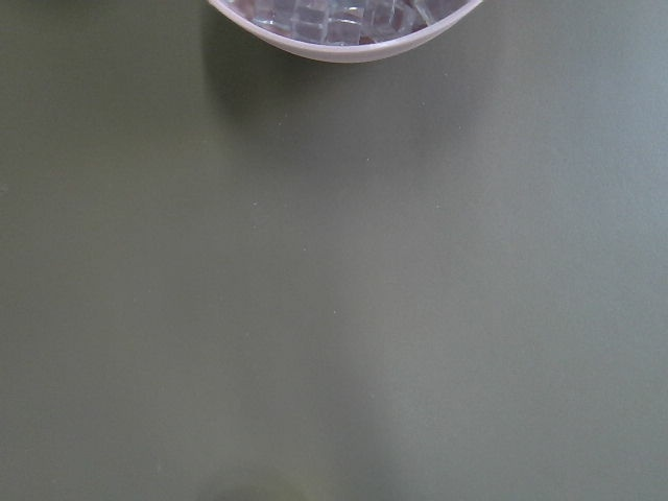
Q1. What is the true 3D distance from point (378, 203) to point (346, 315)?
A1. Straight line: 8 centimetres.

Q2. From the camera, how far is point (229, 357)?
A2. Depth: 34 centimetres.

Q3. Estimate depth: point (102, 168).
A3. Approximately 34 centimetres.

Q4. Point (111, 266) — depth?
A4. About 34 centimetres.

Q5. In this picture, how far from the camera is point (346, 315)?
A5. Roughly 33 centimetres from the viewpoint.

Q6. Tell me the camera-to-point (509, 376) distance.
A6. Roughly 33 centimetres.

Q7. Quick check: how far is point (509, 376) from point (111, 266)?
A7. Close to 29 centimetres.

